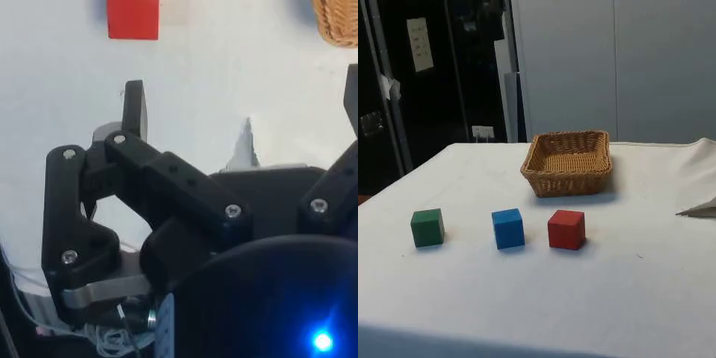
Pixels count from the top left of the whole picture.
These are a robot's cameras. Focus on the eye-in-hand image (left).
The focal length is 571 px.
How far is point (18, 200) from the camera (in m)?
0.81
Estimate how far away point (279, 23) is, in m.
0.60
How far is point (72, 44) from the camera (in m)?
0.62
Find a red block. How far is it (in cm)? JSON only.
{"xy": [134, 1], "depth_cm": 52.9}
